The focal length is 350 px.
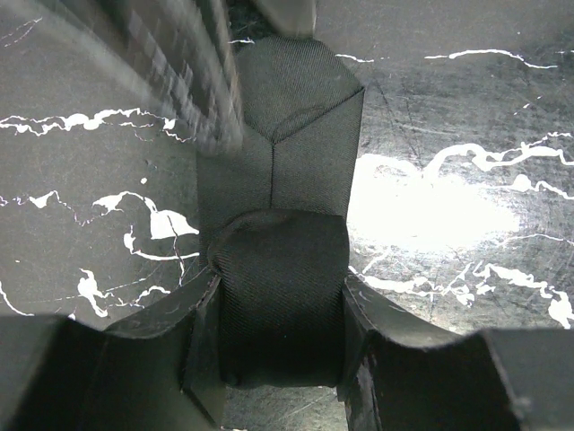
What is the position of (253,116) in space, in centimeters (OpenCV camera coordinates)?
(-1.5, -4.5, 15.3)

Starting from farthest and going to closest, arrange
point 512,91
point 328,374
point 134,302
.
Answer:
point 512,91
point 328,374
point 134,302

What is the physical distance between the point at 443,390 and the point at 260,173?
10.9cm

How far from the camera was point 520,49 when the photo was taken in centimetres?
14.8

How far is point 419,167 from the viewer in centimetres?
15.1

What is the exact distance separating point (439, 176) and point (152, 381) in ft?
0.432

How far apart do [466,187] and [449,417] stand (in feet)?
0.355

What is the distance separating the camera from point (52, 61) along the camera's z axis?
0.529 ft

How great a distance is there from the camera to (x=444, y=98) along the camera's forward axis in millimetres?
150

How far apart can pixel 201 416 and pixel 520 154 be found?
160mm

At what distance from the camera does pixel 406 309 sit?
9.0cm

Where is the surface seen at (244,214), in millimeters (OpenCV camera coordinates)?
(-19, -2, 153)

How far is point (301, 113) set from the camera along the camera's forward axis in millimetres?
151

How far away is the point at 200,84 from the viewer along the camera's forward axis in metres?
0.084

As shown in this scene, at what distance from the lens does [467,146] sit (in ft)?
0.491

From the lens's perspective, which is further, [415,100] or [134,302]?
[415,100]

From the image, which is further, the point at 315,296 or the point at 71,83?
the point at 71,83
